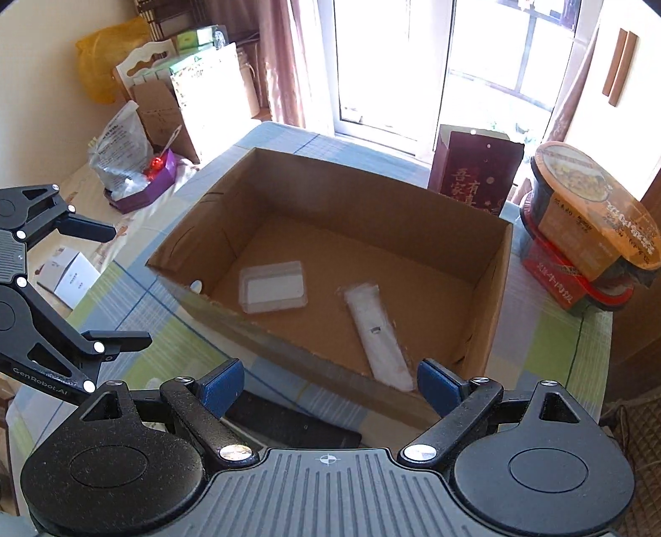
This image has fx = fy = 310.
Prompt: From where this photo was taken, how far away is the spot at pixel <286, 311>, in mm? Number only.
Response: 378

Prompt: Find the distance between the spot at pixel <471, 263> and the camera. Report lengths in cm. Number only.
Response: 35.9

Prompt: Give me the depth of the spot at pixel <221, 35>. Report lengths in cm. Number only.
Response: 96.5

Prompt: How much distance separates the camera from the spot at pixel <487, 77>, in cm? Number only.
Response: 110.7

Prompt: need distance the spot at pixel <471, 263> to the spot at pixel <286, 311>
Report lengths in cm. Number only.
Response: 23.4

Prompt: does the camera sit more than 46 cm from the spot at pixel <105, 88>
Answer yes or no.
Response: Yes.

